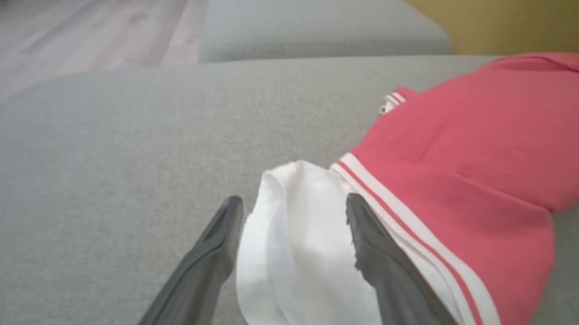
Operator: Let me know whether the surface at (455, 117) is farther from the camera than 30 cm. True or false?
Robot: false
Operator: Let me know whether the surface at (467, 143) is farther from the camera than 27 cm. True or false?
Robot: false
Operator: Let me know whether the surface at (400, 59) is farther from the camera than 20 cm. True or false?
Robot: true
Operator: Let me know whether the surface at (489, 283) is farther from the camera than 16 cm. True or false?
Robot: false
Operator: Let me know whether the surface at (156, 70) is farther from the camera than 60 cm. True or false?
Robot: false
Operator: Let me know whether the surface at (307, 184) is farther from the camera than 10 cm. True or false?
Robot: true
